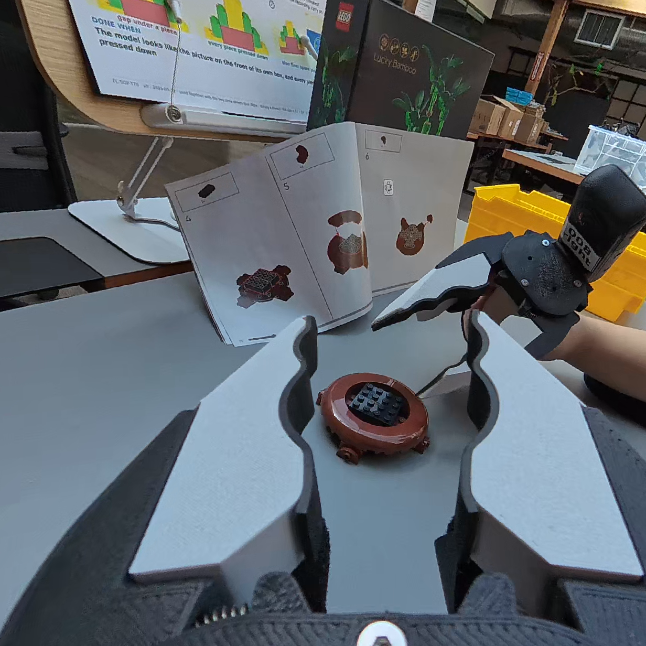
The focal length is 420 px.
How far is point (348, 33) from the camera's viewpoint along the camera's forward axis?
40.2 cm

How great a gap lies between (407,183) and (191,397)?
0.34 metres

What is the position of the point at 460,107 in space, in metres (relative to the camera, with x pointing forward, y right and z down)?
(0.495, 0.168, -0.251)

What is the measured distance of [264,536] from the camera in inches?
2.65

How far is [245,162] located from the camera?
0.42 m

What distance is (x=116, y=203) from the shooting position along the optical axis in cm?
56.0

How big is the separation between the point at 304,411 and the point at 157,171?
3.58 metres

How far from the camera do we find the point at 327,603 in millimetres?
194

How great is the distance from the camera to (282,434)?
0.285ft

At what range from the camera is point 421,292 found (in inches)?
11.74

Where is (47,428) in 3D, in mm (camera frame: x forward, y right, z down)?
(266, -150, 61)

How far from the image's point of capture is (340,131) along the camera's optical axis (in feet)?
1.36

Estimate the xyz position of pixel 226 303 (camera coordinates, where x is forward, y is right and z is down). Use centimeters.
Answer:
(39.7, -7.9, -1.5)

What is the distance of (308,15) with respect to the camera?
48.7 cm
